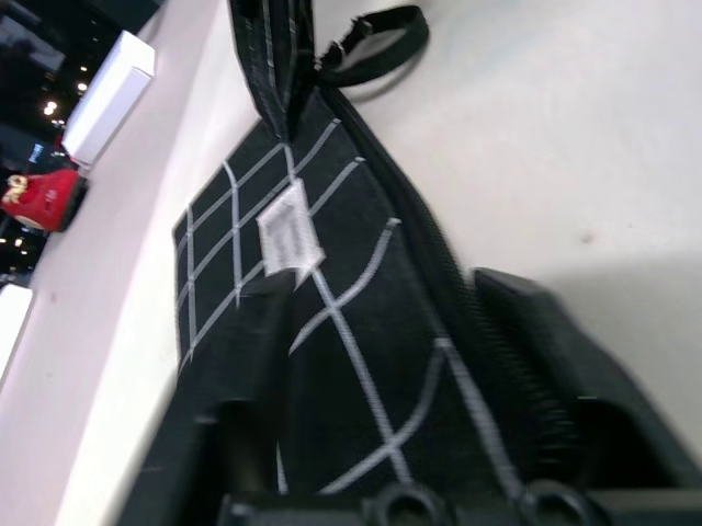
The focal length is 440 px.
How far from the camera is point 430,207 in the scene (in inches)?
5.33

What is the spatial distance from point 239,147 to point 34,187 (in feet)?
1.373

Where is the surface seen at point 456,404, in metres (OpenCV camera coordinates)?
(0.024, 0.032, 0.096)

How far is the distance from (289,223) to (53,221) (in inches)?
17.98

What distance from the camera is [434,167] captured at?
0.142 m

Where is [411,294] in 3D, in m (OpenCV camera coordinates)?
(0.016, 0.008, 0.116)

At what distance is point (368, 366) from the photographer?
0.116 meters

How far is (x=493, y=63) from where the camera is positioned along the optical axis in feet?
0.474

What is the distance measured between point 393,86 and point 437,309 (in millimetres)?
109

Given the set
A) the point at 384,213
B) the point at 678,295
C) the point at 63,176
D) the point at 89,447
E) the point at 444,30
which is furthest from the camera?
the point at 63,176

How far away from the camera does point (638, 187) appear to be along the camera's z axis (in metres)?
0.098

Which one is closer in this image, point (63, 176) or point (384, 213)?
point (384, 213)

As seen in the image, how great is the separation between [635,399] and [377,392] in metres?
0.060

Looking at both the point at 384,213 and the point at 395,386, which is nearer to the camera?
the point at 395,386

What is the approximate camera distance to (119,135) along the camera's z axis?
53.2 centimetres

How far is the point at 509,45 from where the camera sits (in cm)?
14.2

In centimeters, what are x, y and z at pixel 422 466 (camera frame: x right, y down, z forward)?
(1.6, 4.5, 9.5)

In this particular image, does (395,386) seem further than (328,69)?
No

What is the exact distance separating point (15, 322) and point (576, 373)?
56.8 cm

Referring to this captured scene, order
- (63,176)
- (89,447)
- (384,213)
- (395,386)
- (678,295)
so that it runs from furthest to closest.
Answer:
(63,176) > (89,447) > (384,213) > (395,386) > (678,295)

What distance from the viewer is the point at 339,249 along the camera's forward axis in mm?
145

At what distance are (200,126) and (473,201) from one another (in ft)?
0.844

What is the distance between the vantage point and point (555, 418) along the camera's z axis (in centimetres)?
7.0
